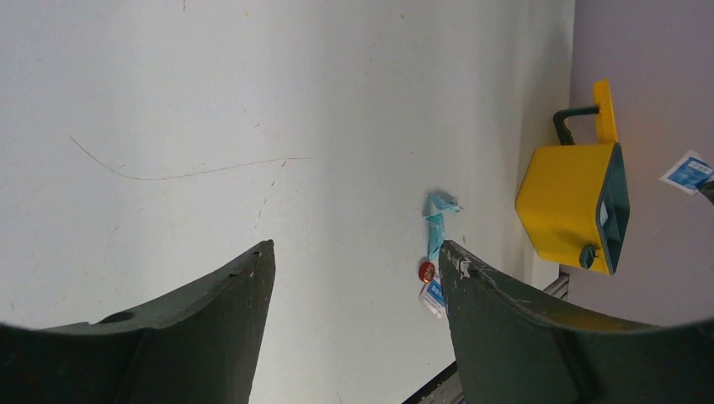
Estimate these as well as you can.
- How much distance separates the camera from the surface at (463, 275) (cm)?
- roughly 11.3 cm
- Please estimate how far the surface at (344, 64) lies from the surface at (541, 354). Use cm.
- roughly 31.2 cm
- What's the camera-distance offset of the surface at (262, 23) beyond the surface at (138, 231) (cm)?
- roughly 4.5 cm
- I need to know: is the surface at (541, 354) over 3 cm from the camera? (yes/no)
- yes
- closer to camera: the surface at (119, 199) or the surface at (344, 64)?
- the surface at (119, 199)
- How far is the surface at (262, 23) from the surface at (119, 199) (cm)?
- roughly 16.1 cm
